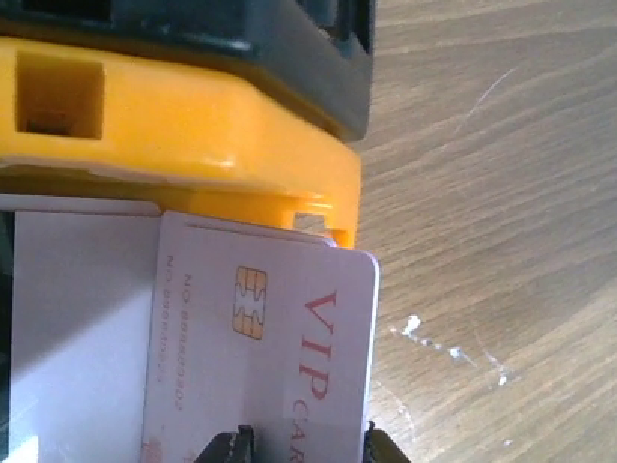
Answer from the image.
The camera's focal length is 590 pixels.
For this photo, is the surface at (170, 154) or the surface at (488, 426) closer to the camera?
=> surface at (170, 154)
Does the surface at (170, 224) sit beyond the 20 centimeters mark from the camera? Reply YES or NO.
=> NO
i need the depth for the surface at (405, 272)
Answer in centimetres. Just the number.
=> 16.2
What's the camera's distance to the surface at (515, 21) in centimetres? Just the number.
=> 16.9
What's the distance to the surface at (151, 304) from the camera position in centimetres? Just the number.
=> 12.2
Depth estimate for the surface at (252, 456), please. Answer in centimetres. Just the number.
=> 9.5
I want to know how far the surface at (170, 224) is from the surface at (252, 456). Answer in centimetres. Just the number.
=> 4.8
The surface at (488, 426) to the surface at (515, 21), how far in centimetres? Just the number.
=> 12.0
